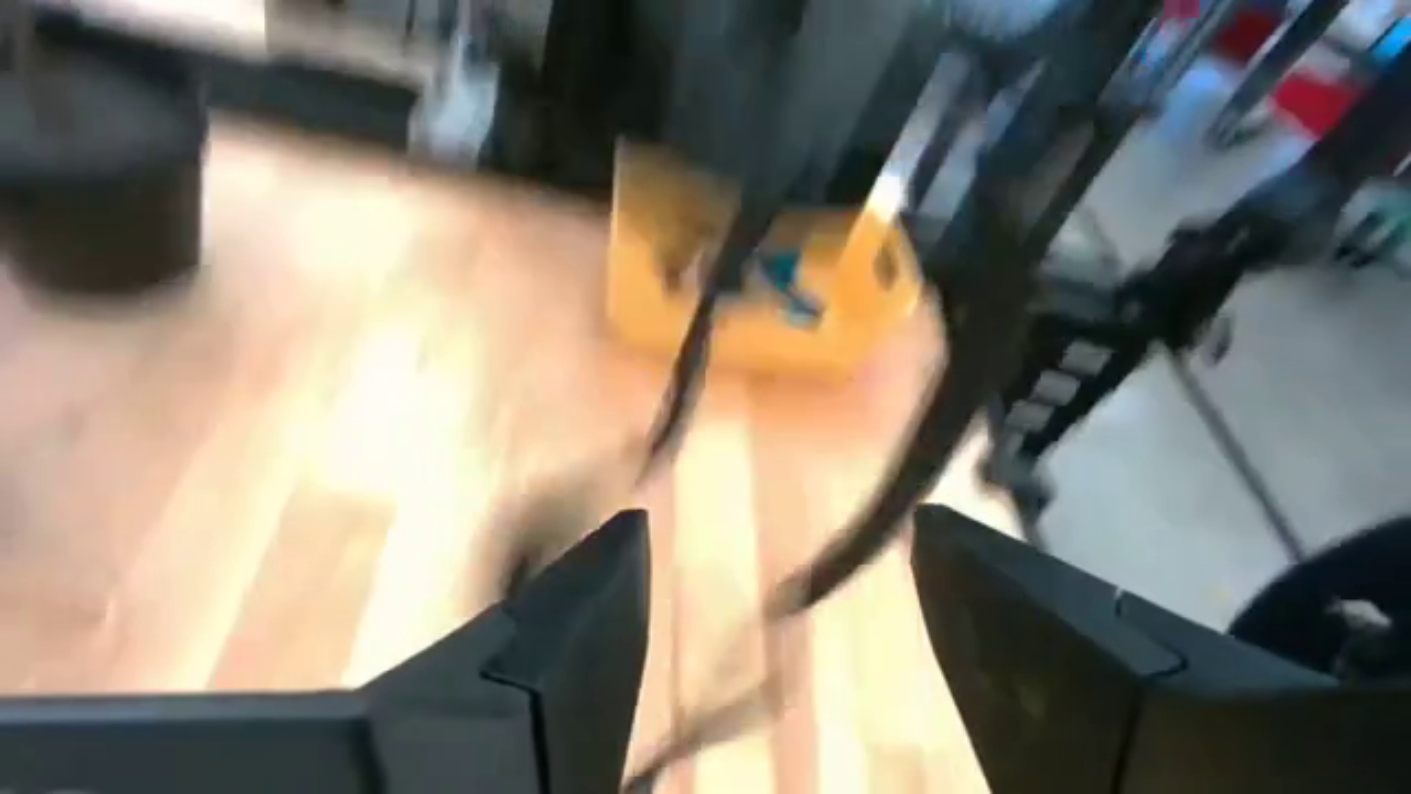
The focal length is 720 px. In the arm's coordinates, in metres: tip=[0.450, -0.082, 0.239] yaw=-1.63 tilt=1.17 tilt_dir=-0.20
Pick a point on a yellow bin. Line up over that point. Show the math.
Yellow bin: pixel (640, 279)
Spot straight below the gripper: below the picture
Offset right in the picture ≈ -0.002 m
Offset up in the picture ≈ 0.290 m
Picture right, in the arm's axes = (cos(yaw), sin(yaw)) = (cos(-1.63), sin(-1.63)) = (-0.059, -0.998)
Picture up, in the arm's axes = (-sin(yaw), cos(yaw)) = (0.998, -0.059)
Move = offset right × picture right + offset up × picture up = -0.002 × (-0.059, -0.998) + 0.290 × (0.998, -0.059) = (0.290, -0.015) m
New position = tip + move = (0.450, -0.082) + (0.290, -0.015) = (0.740, -0.097) m
Length of the move = √(0.290² + (-0.015)²) = 0.290 m
Lined up already (within 0.02 m)? 0.290 ≥ 0.02, so no
